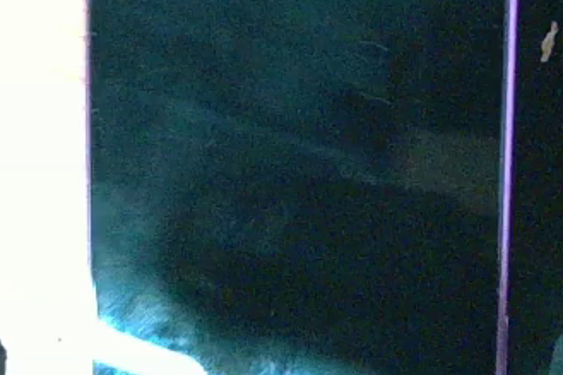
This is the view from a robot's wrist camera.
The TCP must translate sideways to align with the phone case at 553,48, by 3.8 centimeters to the right.
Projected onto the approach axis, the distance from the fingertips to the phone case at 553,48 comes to 1.9 centimeters.
